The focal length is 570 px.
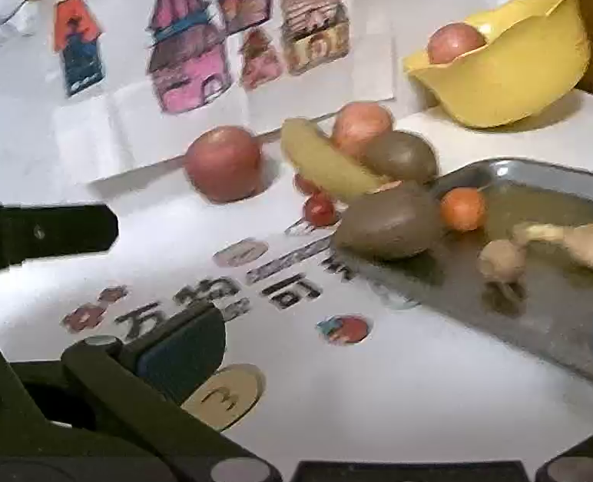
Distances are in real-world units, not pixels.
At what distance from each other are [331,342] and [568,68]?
0.37m

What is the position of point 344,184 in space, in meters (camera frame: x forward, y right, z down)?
(0.442, 0.037, -0.044)

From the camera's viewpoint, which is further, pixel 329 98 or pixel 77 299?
pixel 329 98

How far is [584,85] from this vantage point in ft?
2.11

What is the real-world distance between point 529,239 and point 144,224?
0.31m

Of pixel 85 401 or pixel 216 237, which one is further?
pixel 216 237

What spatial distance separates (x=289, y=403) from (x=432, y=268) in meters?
0.14

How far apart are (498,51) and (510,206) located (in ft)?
0.50

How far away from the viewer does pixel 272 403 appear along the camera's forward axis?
28.0 cm

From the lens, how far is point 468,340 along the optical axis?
29.3 cm

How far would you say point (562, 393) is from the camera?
0.798 ft

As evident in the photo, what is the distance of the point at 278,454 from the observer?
249 millimetres

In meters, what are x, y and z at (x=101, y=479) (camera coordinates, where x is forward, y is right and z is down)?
(0.058, -0.023, 0.027)

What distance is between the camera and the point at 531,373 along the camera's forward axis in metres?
0.26

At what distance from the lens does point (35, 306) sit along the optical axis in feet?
1.28

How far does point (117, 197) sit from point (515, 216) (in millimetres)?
335

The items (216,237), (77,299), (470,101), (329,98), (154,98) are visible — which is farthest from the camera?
(329,98)

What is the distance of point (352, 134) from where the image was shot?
0.48 meters

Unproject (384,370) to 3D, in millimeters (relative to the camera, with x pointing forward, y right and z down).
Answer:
(288, 43, 67)

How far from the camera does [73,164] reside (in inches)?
18.11

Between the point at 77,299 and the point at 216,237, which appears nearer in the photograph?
the point at 77,299

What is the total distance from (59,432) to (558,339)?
248 mm

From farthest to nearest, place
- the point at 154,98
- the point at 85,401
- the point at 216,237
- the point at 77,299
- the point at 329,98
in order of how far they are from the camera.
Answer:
the point at 329,98
the point at 154,98
the point at 216,237
the point at 77,299
the point at 85,401
